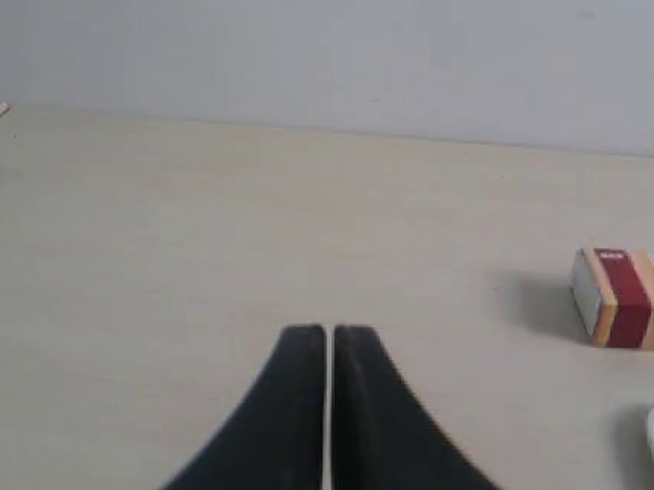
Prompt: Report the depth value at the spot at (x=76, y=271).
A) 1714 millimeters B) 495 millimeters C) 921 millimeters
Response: B

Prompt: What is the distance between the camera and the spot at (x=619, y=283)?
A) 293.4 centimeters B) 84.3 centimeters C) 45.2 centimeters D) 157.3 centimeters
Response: C

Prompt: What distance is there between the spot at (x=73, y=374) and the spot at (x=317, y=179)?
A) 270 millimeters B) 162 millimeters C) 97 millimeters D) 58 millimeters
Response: A

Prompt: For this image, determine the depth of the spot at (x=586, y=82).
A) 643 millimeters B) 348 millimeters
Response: A

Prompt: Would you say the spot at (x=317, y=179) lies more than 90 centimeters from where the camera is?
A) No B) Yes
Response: A

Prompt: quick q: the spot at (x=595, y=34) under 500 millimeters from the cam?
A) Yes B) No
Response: B

